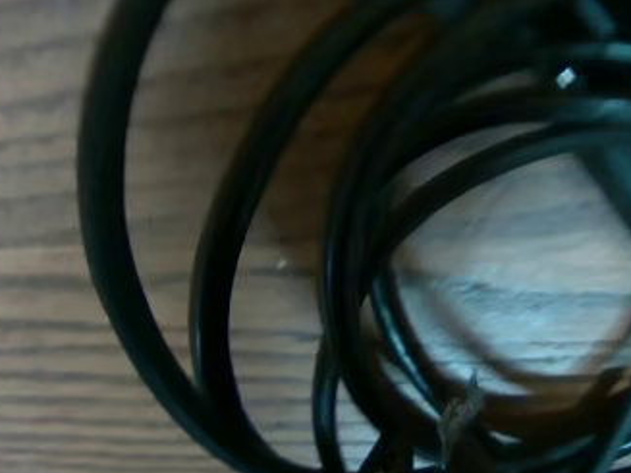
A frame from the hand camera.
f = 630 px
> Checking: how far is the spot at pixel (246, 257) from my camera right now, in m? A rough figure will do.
0.12
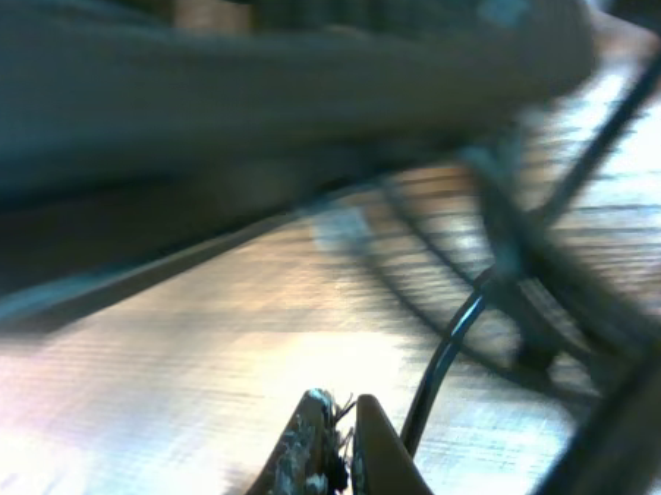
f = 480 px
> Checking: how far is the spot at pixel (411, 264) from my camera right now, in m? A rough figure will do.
0.17
